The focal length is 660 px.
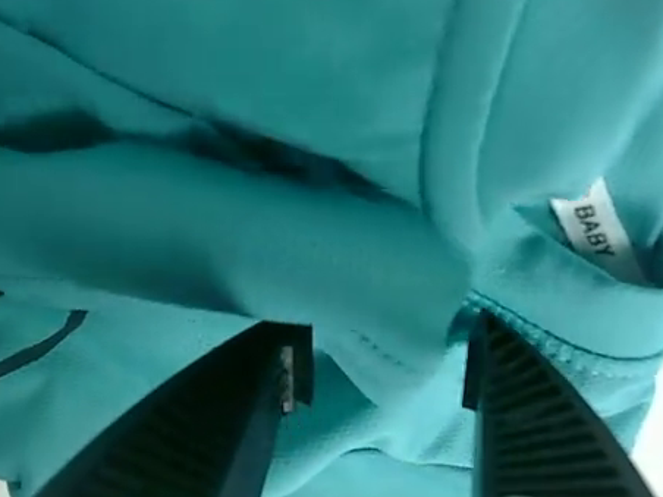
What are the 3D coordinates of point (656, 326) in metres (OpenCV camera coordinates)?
(0.058, 0.014, 0.118)

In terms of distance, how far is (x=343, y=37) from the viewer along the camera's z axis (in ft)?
0.296

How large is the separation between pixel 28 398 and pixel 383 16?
11.7 cm

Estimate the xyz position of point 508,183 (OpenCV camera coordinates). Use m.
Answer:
(0.026, -0.009, 0.095)

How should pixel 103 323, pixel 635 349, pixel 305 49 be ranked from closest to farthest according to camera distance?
pixel 305 49
pixel 635 349
pixel 103 323

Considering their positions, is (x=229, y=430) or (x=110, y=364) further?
(x=110, y=364)

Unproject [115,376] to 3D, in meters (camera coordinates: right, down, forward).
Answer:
(-0.048, 0.028, 0.150)

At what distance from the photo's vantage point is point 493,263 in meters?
0.125

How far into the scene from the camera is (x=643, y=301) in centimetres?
11.5

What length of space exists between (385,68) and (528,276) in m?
0.053

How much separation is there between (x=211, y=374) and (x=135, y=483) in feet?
0.086

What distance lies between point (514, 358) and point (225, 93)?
6.4 centimetres

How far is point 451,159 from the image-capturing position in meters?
0.095

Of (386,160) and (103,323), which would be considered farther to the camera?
(103,323)

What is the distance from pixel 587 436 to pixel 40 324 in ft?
0.366

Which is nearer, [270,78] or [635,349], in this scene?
[270,78]

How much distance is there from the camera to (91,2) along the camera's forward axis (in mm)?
99

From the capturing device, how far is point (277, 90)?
9.8 cm

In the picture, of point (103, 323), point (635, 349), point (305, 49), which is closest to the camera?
point (305, 49)

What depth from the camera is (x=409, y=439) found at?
0.496 feet

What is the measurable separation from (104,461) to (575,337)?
83 mm

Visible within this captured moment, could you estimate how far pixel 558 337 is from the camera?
125mm

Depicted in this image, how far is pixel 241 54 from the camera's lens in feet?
0.318
